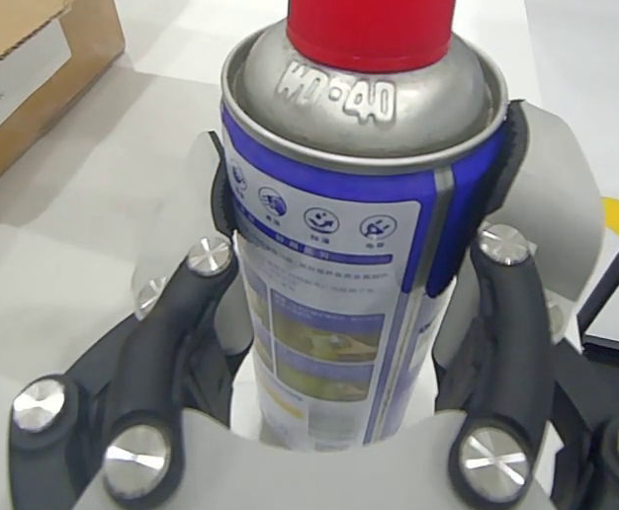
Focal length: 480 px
Which of the red-capped spray can at x=353, y=99 or point x=102, y=216 is the shorter distance from the camera?

red-capped spray can at x=353, y=99

How far away does point x=407, y=189 sit from the point where this was shot in cm? Digits only.

8.3

Tell me the distance from the viewpoint to point x=195, y=255. Answer in cm. Digits only.

9.1

